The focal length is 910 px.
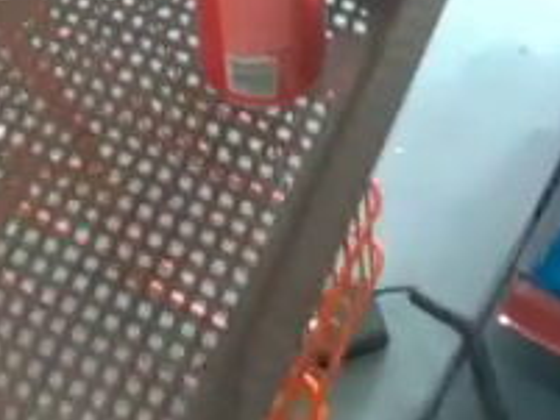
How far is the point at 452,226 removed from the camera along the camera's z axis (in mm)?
1128

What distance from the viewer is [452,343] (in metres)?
1.058

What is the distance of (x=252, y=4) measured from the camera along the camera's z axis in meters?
0.368

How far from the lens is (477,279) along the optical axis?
1102 millimetres

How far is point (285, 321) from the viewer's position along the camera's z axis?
0.327 metres

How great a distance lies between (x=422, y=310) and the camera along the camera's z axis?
1.068m
